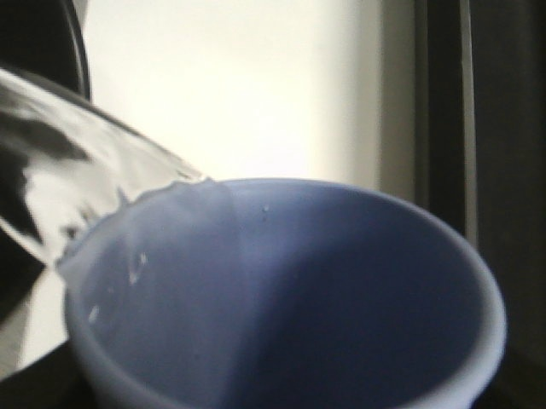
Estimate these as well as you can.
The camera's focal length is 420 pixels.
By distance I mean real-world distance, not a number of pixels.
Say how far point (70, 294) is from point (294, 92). 31.1 centimetres.
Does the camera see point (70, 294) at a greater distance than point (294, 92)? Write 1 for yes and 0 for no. 0
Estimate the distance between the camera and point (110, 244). 9.6 centimetres.
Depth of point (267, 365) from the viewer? 13.1 centimetres.
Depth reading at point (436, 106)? 28.6 centimetres.
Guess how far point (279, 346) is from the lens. 13.0 centimetres.
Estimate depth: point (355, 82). 36.1 centimetres.
